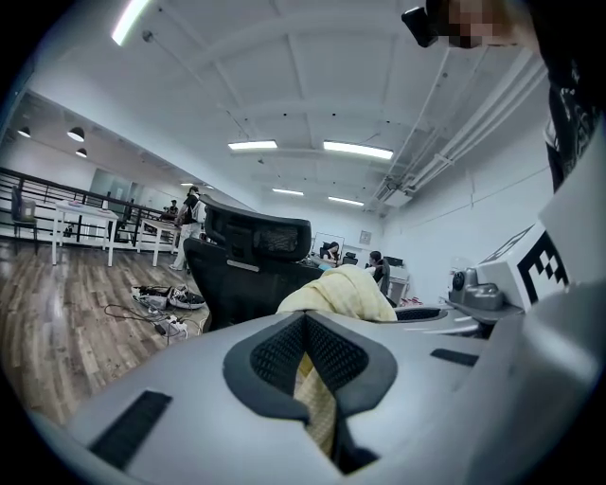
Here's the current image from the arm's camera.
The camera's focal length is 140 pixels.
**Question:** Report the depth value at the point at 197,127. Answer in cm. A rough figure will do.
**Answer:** That's 259 centimetres.

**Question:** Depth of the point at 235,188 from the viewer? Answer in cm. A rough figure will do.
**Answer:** Estimated at 478 centimetres.

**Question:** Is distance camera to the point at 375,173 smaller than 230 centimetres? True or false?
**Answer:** False

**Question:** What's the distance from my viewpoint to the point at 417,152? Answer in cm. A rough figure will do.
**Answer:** The depth is 226 centimetres.

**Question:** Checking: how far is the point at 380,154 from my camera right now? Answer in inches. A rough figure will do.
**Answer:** About 80 inches from the camera.

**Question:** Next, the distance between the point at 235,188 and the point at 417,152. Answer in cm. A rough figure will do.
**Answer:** Best guess: 550 centimetres.

